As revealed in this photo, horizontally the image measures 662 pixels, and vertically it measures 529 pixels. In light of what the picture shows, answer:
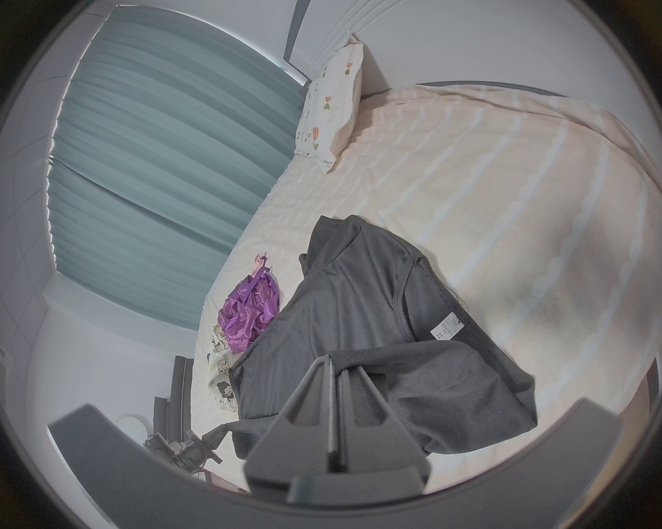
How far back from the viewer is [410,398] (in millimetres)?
149

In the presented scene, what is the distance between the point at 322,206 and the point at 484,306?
424 mm

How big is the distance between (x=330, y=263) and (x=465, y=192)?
253 mm

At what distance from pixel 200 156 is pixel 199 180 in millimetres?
209

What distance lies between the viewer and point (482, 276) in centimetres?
15.6

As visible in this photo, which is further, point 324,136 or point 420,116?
point 324,136

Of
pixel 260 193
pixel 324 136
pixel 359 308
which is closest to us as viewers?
pixel 359 308

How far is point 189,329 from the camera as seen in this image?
7.239ft

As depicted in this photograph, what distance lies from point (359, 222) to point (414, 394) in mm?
273

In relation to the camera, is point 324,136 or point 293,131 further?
point 293,131

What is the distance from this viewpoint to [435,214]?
0.226 m

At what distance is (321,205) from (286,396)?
0.460m

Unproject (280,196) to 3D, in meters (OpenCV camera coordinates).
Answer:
(-0.256, -0.352, 0.867)

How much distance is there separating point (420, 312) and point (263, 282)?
44.8 centimetres

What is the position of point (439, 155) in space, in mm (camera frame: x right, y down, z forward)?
(191, -191, 251)

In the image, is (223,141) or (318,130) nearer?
(318,130)

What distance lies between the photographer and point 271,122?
1148 mm

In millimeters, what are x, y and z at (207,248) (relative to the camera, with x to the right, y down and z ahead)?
(-1268, -169, 1613)

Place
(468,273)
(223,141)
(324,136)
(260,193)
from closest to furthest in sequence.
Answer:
(468,273) → (324,136) → (223,141) → (260,193)

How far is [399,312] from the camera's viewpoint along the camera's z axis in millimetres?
211

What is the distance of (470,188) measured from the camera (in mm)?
195

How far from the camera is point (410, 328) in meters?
0.194

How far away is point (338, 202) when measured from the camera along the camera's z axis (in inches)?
16.58
